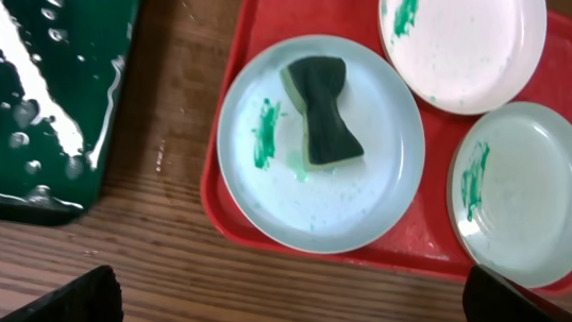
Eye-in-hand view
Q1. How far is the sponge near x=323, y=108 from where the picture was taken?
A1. It's about 0.278 m away.

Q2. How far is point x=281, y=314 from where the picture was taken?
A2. It's about 0.295 m away.

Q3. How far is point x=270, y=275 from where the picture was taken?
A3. It's about 0.294 m away.

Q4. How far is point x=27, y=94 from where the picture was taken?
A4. It's about 0.258 m away.

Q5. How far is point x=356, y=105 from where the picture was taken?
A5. It's about 0.317 m away.

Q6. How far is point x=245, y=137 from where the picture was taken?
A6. It's about 0.291 m away.

